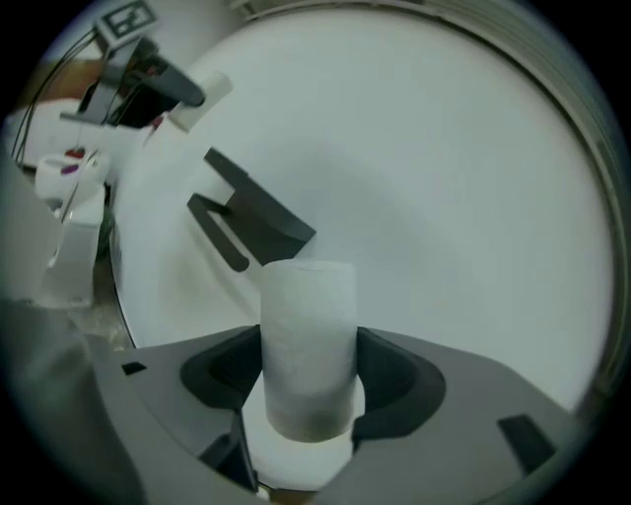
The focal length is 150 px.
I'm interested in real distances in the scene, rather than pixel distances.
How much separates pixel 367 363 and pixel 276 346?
0.062m

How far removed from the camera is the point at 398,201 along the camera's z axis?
19.2cm

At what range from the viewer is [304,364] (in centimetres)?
8.3

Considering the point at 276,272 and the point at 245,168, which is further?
the point at 245,168

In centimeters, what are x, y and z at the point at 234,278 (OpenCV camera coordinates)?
(-15.0, 4.8, 24.7)

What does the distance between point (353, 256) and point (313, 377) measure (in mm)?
154

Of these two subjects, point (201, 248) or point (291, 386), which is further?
point (201, 248)

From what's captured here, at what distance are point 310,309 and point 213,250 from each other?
0.271 metres

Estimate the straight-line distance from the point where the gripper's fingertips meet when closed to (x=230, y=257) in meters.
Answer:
0.116

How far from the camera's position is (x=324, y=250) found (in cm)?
21.2

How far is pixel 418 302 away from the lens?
0.180 meters

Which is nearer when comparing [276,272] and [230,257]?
[276,272]

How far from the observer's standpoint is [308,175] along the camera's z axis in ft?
0.738

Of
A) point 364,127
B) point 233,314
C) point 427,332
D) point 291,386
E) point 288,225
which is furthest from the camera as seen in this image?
point 233,314

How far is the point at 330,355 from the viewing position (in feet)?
0.281

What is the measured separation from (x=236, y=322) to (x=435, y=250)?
352mm

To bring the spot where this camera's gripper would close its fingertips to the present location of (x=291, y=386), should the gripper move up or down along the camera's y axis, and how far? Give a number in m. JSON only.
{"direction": "down", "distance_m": 0.040}

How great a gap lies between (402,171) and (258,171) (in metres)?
0.248

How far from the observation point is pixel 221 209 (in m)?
0.236

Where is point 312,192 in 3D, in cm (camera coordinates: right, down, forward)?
(-0.7, -9.3, 22.2)

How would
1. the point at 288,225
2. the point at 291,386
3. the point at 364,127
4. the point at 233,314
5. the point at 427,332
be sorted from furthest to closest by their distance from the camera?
the point at 233,314, the point at 364,127, the point at 427,332, the point at 288,225, the point at 291,386

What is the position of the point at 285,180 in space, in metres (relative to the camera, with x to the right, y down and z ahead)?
(-0.052, -0.120, 0.233)

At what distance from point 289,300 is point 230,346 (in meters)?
0.044

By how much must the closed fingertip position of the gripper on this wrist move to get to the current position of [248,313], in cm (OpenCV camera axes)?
(-11.2, 5.5, 13.1)

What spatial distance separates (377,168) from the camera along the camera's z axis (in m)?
0.201

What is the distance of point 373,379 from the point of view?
0.247 feet

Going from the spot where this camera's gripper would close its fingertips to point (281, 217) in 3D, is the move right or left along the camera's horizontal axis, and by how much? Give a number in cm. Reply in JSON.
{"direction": "left", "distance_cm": 2.8}
